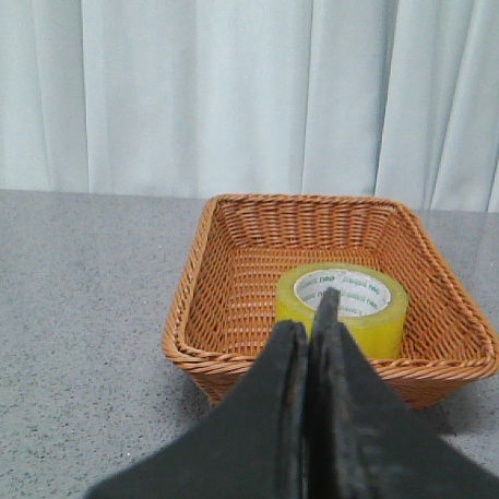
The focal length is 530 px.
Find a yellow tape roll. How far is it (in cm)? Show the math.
Location: (373, 300)
Edge pixels: (281, 277), (403, 326)
Size in the image = √((403 - 281)² + (326 - 277)²) = 131 px
Physical size ≈ 11.3 cm
Distance = focal length · physical size / size in the image = 530 · 11.3 / 131 = 45.7 cm
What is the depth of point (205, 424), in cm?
7.6
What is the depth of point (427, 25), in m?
0.741
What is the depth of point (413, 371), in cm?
35.6
